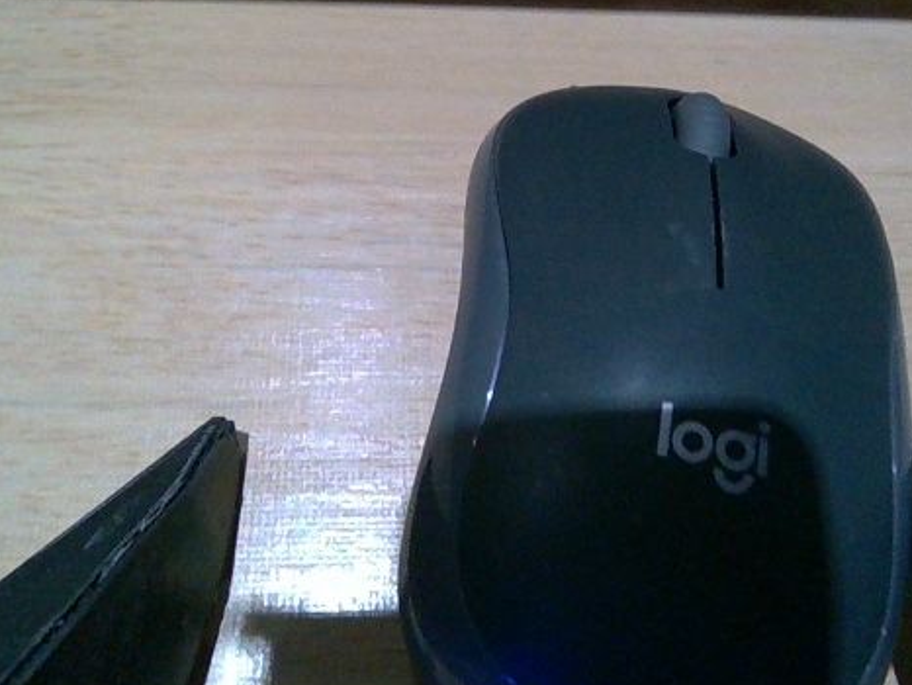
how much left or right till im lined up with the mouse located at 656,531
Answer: Right by 10 mm
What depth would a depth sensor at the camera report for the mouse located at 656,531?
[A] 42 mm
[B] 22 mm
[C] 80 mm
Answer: C
